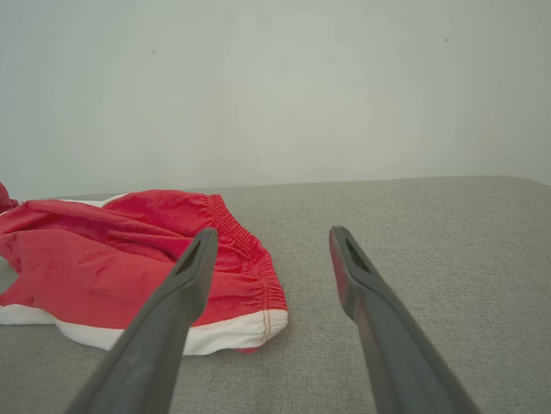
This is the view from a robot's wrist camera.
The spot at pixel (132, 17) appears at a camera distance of 58.7cm.
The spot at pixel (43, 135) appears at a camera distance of 73.5cm.
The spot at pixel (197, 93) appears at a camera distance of 62.6cm.
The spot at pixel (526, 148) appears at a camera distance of 55.3cm.
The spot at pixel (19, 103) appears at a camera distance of 71.1cm.
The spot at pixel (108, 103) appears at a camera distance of 67.0cm.
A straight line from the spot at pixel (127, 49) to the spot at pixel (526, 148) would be 85.3cm long.
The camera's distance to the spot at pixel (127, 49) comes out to 61.4cm.
